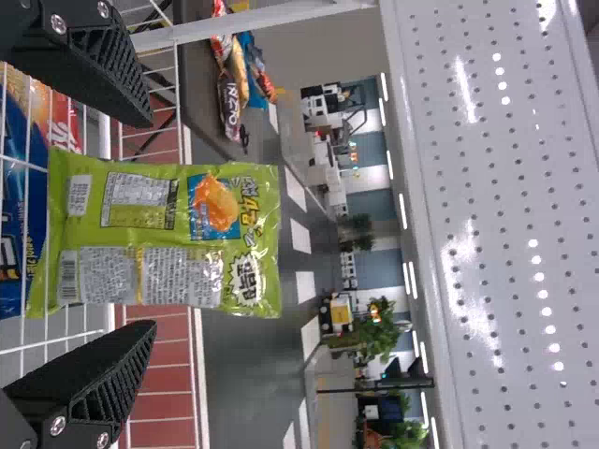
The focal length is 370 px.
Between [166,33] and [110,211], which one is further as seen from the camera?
[166,33]

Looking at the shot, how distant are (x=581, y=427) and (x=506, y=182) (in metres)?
0.222

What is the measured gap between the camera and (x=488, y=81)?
37.7cm

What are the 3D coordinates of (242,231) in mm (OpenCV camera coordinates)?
(-62, 9, 374)

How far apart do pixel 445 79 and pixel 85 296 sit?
16.19 inches

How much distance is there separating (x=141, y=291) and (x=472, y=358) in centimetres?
30.8

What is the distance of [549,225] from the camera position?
1.126ft

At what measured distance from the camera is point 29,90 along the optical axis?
369mm

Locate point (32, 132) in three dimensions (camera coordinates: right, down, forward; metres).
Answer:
(-0.273, -0.091, 0.367)

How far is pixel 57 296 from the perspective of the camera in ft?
1.091

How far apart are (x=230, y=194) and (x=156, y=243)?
0.087 metres

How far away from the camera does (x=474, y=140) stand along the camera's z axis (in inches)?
14.48

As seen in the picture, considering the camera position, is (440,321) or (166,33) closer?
(440,321)

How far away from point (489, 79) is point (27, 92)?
18.51 inches

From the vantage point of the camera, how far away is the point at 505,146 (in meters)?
0.363

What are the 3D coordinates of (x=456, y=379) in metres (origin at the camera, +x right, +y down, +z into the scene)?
(0.139, 0.143, 0.333)

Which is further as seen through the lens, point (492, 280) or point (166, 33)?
point (166, 33)

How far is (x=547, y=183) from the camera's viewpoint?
0.351 metres

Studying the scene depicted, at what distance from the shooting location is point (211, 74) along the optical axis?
52.09 inches

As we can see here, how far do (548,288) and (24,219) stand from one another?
1.631 ft

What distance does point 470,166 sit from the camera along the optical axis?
364mm
